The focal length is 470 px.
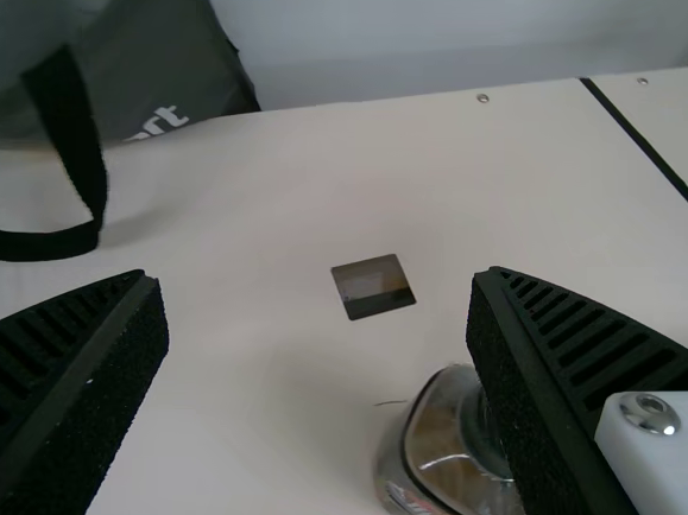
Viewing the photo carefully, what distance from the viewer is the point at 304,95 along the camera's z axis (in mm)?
728

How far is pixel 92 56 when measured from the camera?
0.835ft

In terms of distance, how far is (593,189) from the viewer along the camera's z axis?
1.622 ft

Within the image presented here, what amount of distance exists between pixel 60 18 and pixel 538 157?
45.8cm

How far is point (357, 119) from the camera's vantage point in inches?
19.70

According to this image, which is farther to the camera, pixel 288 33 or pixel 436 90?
pixel 436 90

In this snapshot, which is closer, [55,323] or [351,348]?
[55,323]

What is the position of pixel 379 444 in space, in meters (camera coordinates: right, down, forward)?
(0.025, 0.131, 0.330)

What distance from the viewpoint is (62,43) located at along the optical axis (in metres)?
0.224

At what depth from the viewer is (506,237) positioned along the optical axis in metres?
0.443

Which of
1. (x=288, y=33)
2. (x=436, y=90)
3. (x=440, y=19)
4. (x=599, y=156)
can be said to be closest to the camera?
(x=599, y=156)

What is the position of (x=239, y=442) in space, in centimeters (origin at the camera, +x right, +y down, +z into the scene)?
(-7.1, 12.5, 31.8)

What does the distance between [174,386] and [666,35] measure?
41.71 inches

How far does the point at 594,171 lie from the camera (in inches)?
20.06

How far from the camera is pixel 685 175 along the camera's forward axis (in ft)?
1.735

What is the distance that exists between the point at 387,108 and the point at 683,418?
0.492 meters

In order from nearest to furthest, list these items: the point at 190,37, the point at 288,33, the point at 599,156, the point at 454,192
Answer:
the point at 190,37 → the point at 454,192 → the point at 599,156 → the point at 288,33

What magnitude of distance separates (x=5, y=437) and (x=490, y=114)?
553 millimetres

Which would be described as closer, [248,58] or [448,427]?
[448,427]

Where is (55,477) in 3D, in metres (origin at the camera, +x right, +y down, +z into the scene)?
(-0.044, 0.034, 0.072)

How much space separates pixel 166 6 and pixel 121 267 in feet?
0.661

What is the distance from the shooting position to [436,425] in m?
0.211

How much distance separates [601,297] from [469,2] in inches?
19.63
